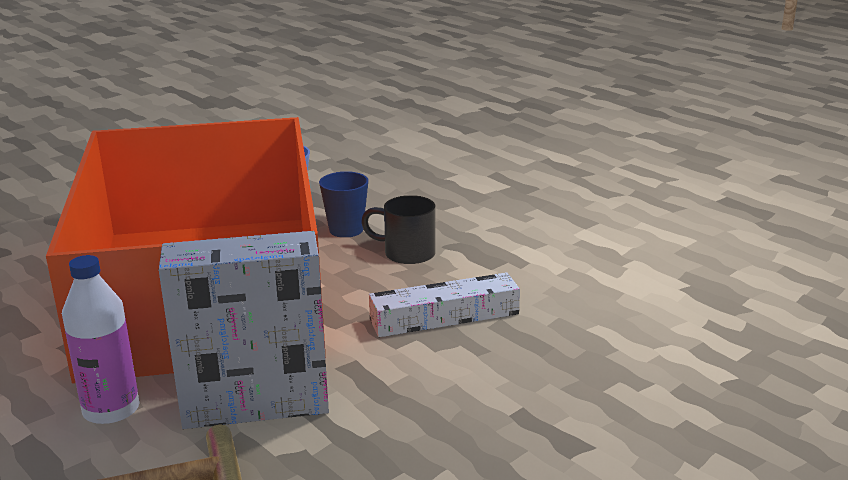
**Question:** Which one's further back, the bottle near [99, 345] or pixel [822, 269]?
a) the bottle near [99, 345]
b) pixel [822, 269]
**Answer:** b

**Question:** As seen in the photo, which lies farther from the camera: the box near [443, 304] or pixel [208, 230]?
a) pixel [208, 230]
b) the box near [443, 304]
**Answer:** a

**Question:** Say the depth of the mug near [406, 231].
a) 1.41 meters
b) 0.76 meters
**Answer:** a

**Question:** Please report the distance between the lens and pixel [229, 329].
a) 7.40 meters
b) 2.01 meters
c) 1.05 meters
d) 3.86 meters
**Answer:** c

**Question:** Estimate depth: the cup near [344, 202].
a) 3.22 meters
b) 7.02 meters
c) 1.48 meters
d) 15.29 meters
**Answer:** c

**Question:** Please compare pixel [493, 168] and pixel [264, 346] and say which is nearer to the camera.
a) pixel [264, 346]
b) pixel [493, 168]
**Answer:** a

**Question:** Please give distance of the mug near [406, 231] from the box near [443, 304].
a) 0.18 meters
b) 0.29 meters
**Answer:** a

